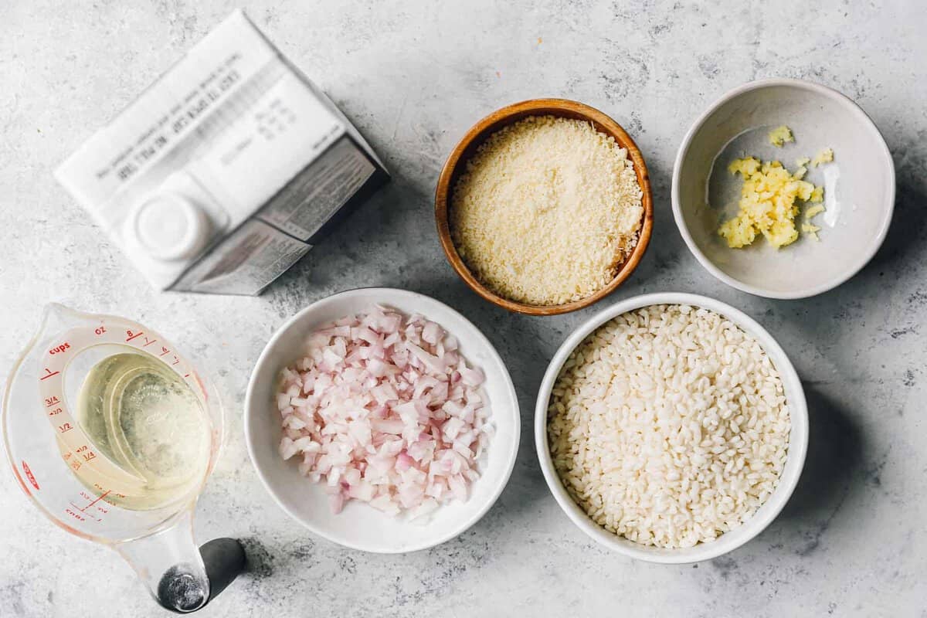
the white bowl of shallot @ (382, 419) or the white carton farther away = The white bowl of shallot
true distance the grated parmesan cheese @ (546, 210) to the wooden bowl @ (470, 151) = 4.7 cm
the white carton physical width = 9.2 cm
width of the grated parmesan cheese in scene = 9.0 cm
